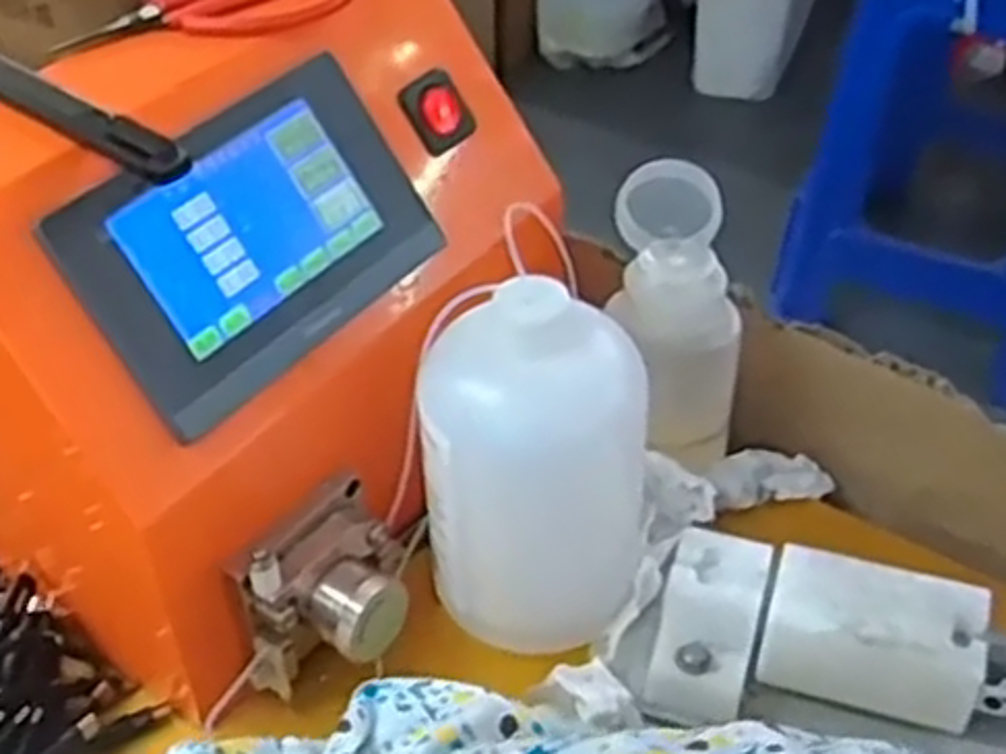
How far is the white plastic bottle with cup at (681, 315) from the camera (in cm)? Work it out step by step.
Edge pixels: (649, 161), (701, 472)
True size ≈ 13.5 cm
Apparent size = √((701 − 649)² + (472 − 161)²) = 315 px
Focal length ≈ 1280 px
Distance from the camera = focal length × true size ÷ apparent size = 1280 × 13.5 ÷ 315 = 54.9 cm
